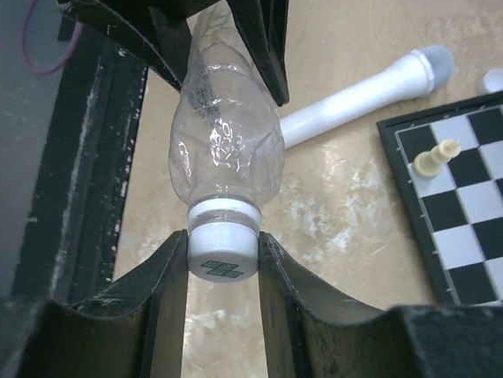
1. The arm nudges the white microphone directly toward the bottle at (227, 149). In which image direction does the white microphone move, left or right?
left
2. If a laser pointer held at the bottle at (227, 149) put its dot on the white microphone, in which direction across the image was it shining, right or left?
right
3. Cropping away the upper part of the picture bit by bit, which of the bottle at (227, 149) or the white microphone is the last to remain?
the bottle
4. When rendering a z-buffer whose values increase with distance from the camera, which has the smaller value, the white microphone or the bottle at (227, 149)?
the bottle
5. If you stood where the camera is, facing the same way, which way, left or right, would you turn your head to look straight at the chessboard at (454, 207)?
right
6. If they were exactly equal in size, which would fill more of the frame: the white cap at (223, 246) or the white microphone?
the white cap
